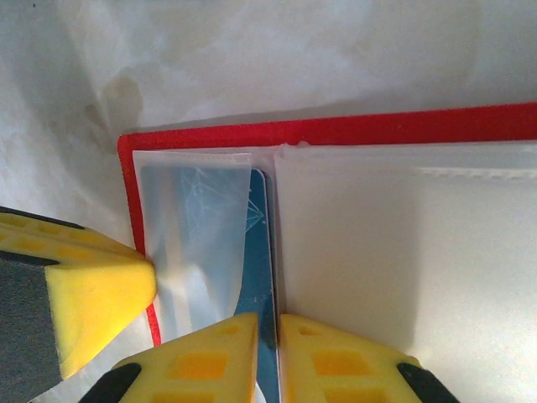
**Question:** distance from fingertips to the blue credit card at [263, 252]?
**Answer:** 0.024 m

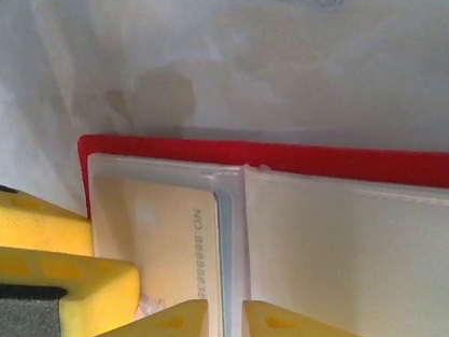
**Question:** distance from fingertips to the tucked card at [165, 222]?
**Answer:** 0.035 m

